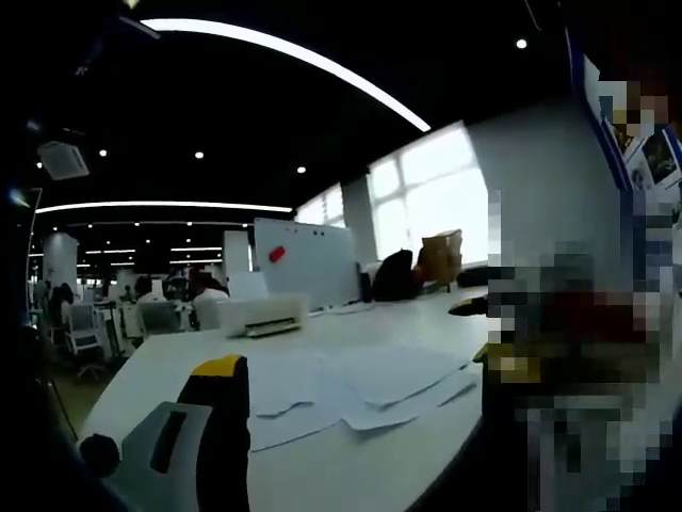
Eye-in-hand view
<question>Need depth of the point at x=178, y=265 from the camera. Report lengths in m.</question>
<answer>5.44</answer>
<question>From the camera's point of view, is the point at x=476, y=211 or the point at x=391, y=204 farther away?</question>
<answer>point at x=391, y=204</answer>
<question>Relative to the camera, is the point at x=492, y=205 nearer than the point at x=287, y=242? True or false?</question>
<answer>false</answer>
<question>For this image, determine the depth of the point at x=335, y=370. Report lengths in m.</question>
<answer>0.43</answer>
<question>What depth would a depth sensor at the camera report for the point at x=222, y=253, in m?</question>
<answer>5.72</answer>
